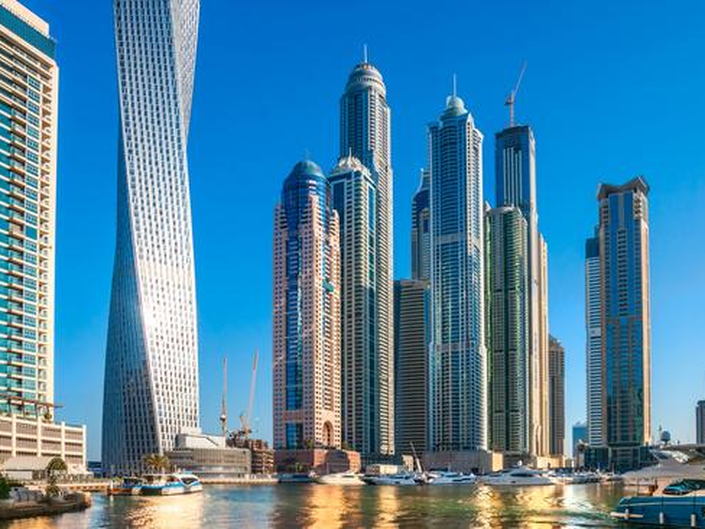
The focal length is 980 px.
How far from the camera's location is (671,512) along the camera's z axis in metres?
74.6

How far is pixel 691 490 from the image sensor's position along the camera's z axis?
73856 millimetres

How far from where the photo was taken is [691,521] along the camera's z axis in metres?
72.3

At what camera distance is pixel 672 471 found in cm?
7730

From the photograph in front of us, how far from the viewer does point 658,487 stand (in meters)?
77.8

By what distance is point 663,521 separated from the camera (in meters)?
75.6

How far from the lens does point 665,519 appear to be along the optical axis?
75.4 meters

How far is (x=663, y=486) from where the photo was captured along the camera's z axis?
76.9 m

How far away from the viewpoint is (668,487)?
76.3 meters
